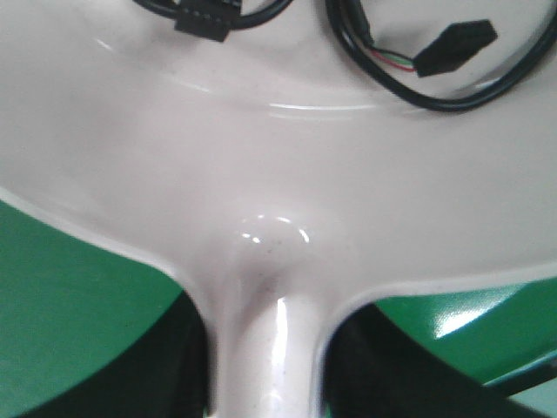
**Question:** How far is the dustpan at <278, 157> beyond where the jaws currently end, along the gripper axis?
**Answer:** About 1.1in, forward only.

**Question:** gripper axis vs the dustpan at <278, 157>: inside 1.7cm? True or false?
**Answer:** False

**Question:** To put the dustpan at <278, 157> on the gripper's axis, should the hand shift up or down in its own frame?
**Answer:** The gripper should go up.

